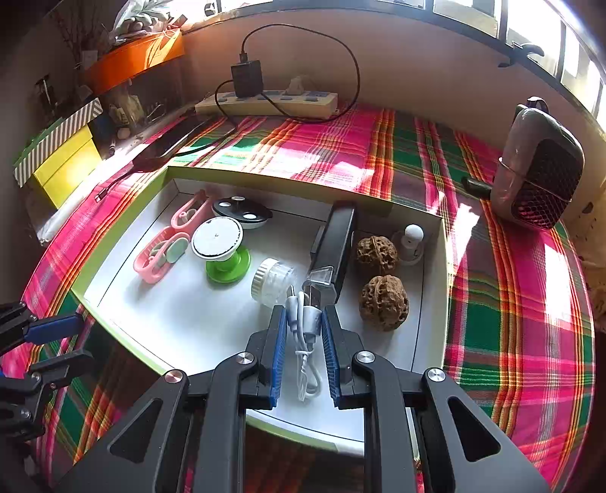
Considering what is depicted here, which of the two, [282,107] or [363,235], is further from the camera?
[282,107]

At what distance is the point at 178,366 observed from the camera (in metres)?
0.120

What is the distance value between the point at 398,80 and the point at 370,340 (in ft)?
1.379

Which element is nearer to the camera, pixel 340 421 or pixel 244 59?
pixel 340 421

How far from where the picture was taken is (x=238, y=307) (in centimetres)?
14.3

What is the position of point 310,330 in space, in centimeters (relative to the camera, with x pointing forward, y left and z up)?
(10.8, -0.4, -3.7)

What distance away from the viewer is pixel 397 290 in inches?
4.55

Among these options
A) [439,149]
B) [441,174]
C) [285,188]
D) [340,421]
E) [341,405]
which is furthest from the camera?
[439,149]

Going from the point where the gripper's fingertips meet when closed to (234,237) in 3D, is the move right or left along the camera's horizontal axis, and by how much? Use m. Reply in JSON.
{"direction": "left", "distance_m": 0.041}

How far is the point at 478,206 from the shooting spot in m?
0.197

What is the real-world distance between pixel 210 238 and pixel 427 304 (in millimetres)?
141

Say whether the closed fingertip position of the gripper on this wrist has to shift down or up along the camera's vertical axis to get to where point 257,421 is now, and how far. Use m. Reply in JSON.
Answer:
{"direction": "down", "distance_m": 0.034}

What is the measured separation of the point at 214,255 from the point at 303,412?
0.102 meters

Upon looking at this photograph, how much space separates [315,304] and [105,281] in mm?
176

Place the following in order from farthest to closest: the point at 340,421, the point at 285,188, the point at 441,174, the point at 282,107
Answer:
1. the point at 282,107
2. the point at 441,174
3. the point at 285,188
4. the point at 340,421

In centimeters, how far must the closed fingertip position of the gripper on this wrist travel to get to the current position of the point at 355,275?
4.7

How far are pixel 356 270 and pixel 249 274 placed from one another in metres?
0.072

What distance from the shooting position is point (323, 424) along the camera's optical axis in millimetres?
101

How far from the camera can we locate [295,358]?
0.124 m

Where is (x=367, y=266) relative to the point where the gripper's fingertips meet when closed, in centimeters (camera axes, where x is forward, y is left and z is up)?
(0.8, -3.9, 3.0)

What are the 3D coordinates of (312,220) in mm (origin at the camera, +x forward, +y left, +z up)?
(179, -9, 27)

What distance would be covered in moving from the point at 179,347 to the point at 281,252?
0.316 ft

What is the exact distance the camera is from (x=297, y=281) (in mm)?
152

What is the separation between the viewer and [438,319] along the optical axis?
106 mm

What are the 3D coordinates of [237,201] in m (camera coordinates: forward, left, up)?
(0.172, 0.049, 0.040)

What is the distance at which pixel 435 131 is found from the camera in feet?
0.988

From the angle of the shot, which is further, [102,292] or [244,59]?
[244,59]
